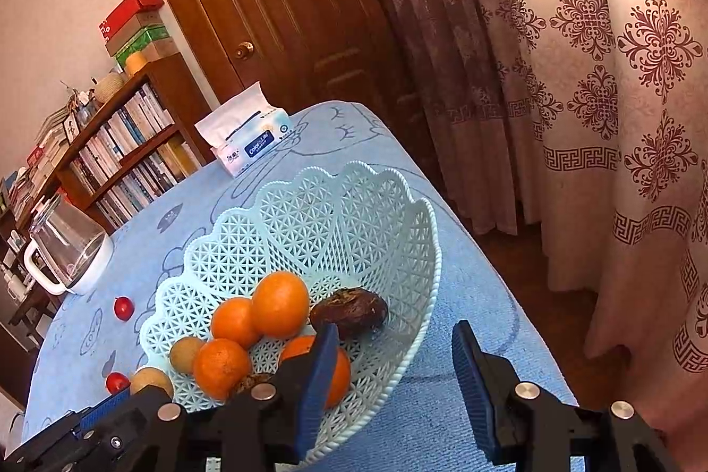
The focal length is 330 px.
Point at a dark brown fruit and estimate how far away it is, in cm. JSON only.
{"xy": [356, 311], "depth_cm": 16.1}
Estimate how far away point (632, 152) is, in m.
0.328
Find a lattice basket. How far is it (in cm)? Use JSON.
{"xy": [356, 227], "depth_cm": 22.9}
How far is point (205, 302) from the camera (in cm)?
22.4
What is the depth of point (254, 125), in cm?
44.3
